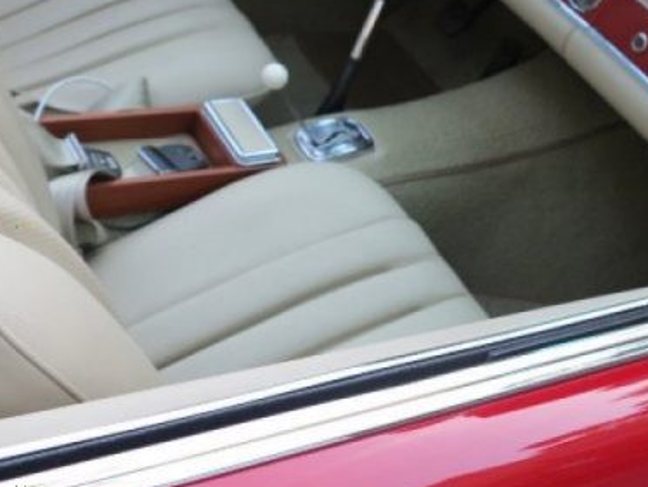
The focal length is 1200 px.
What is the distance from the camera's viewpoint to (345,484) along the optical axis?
941 millimetres

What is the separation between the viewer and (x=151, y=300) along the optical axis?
1.67m

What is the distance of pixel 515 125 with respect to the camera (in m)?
2.27

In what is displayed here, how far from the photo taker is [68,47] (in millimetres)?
2239

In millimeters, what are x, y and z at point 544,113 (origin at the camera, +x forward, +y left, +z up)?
(2300, -430, 252)

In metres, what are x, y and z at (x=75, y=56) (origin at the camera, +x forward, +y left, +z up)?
(2.22, 0.46, 0.35)

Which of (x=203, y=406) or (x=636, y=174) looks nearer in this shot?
(x=203, y=406)

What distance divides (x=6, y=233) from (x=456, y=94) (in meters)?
1.43

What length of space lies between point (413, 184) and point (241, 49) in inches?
16.8

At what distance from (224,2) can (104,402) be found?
159 cm

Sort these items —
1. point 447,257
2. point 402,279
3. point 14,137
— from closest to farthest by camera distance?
point 14,137, point 402,279, point 447,257

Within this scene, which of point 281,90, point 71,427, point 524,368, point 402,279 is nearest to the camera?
point 71,427

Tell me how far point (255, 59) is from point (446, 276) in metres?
0.72

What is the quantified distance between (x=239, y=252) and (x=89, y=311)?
2.32ft

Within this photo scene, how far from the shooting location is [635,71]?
1.96 m

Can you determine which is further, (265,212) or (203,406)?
(265,212)

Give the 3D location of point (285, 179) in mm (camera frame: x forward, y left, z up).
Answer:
(1874, 61, 101)

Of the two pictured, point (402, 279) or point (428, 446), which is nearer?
point (428, 446)

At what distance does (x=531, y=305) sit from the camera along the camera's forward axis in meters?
2.25

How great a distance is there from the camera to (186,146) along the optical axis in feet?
6.79

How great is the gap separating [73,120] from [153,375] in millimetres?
988

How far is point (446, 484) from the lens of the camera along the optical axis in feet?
3.19

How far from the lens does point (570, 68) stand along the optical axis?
7.45 feet
